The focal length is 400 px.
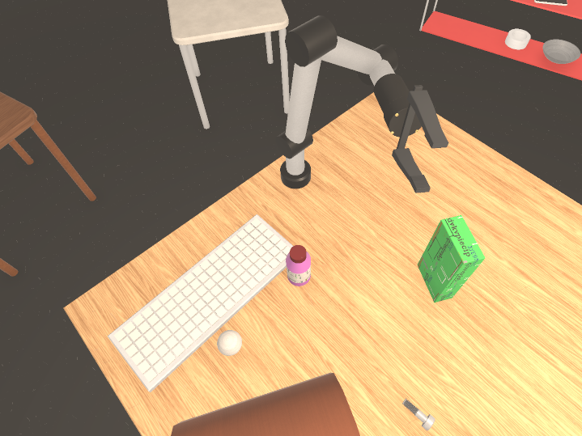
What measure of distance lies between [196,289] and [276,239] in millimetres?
182

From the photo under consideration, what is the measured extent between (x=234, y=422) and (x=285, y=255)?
1.862 ft

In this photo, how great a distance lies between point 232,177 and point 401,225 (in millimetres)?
993

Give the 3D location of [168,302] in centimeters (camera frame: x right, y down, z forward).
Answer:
(-22.6, 15.6, 75.6)

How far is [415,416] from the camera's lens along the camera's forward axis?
2.145 ft

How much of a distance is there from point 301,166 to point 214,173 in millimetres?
919

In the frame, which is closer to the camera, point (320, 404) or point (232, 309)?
point (320, 404)

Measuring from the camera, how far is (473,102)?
188.3 cm

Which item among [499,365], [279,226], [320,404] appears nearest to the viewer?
[320,404]

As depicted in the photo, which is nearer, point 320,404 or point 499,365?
point 320,404

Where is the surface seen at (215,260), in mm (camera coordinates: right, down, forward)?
(-148, 84, 797)

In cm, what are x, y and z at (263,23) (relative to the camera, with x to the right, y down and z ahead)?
(-10.3, -72.7, 149.2)

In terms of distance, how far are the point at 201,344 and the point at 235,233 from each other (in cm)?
22.5

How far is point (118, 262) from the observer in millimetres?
1504

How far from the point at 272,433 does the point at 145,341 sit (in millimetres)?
560

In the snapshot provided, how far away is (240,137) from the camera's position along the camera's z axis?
1.81 m

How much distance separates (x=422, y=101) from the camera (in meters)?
0.55

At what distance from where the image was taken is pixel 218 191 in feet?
5.44

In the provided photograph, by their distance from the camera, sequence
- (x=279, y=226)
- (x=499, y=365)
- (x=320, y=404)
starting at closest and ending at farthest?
1. (x=320, y=404)
2. (x=499, y=365)
3. (x=279, y=226)

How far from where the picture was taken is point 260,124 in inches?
72.95

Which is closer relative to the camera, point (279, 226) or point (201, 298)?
point (201, 298)

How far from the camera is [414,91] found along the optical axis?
562 millimetres

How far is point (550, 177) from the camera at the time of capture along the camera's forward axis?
1.64m
